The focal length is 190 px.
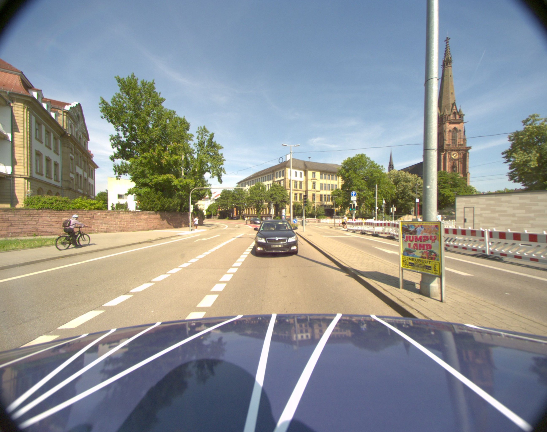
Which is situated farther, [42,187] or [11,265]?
[42,187]

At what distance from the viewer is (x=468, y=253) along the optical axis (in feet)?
26.4

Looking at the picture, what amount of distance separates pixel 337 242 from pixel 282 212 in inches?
1954

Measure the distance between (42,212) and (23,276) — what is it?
47.4 ft

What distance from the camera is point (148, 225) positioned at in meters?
22.6

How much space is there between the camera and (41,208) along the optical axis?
15384mm

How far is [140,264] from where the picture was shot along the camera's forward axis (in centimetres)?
734

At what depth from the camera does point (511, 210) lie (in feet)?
34.5

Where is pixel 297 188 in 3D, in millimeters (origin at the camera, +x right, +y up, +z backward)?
(8452, 11146, -71504)

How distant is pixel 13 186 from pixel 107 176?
52.7 meters

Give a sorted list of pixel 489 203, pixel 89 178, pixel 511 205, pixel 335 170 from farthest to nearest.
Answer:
1. pixel 335 170
2. pixel 89 178
3. pixel 489 203
4. pixel 511 205

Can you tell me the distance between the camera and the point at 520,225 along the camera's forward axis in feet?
33.7

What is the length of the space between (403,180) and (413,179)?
259cm

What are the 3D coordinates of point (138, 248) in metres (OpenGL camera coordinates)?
(-8.09, -1.81, -11.45)

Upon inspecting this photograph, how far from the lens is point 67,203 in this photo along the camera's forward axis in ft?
56.2

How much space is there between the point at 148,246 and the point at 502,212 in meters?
20.9

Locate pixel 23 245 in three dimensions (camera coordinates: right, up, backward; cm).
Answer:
(-1359, -149, -1039)

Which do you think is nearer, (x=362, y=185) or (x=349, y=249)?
(x=349, y=249)

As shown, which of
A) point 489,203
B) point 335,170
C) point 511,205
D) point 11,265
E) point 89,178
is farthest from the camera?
point 335,170

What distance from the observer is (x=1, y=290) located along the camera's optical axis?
490 centimetres

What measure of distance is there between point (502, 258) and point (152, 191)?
29.2m

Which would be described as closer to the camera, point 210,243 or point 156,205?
point 210,243

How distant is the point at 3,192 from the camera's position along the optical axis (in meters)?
21.4
